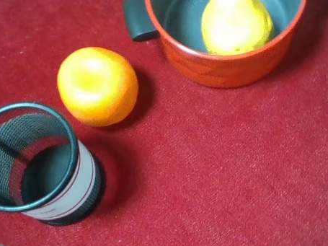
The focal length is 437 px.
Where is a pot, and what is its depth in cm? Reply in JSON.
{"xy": [223, 63], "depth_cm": 38.6}
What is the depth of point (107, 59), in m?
0.404
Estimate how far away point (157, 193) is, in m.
0.422
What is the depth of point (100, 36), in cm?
47.6
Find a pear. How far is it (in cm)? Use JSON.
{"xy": [234, 20], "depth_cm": 39.0}
